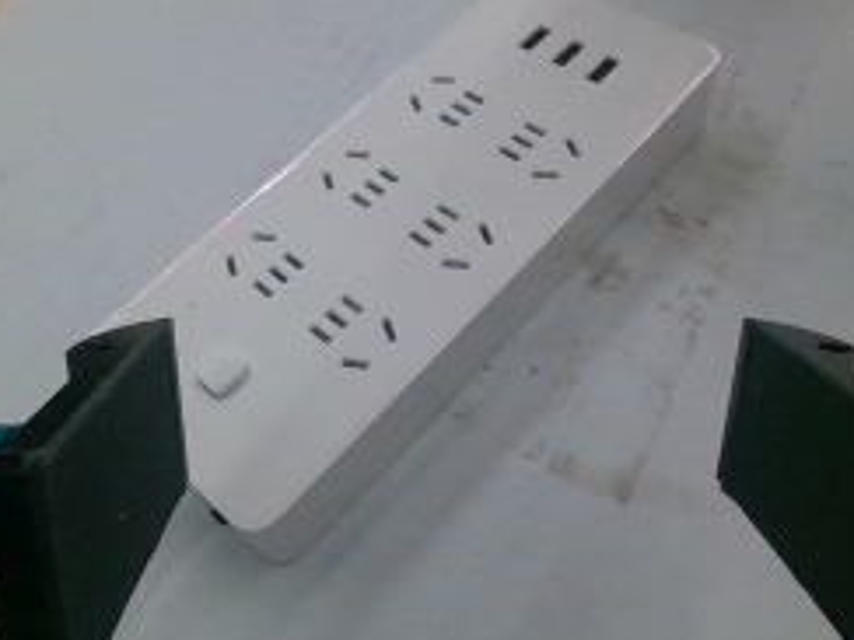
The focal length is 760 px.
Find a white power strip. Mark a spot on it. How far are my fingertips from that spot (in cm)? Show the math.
Where the fingertips would meet: at (454, 400), depth ≈ 11.2 cm
White power strip: at (351, 295), depth ≈ 21.8 cm
Forward = object depth - fingertip depth = 21.8 - 11.2 = 10.6 cm
Right of the fingertips ≈ -1.9 cm
Down from the fingertips ≈ -2.4 cm
Straight-line distance = sqrt(forward^2 + right^2 + down^2) = sqrt(10.6^2 + (-1.9)^2 + (-2.4)^2) = 11.0 cm
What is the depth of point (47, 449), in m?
0.072
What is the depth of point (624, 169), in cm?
23.3
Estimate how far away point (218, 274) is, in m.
0.228
